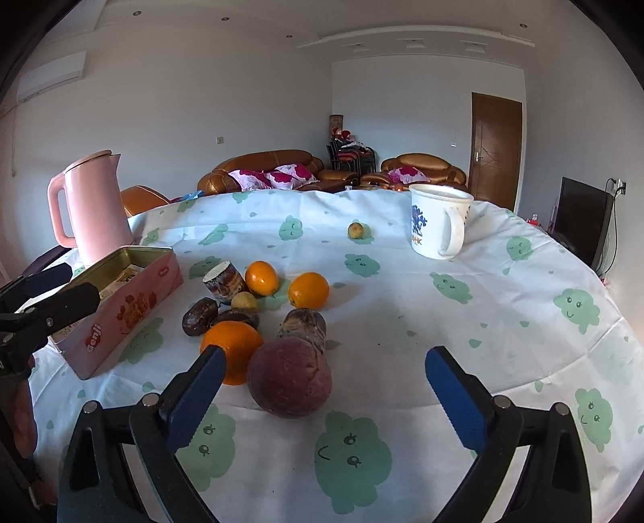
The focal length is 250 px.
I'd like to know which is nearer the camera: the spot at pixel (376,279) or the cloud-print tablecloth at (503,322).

That would be the cloud-print tablecloth at (503,322).

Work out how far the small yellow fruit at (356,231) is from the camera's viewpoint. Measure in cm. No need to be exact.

Approximately 39 cm.

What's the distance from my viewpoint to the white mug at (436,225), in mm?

It's 308 mm away.

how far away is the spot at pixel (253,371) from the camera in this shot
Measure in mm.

129 mm from the camera.

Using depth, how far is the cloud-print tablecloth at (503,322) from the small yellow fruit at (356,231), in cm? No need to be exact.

About 26 cm, straight-line.

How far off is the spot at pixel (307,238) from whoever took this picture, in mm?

I'd estimate 409 mm.

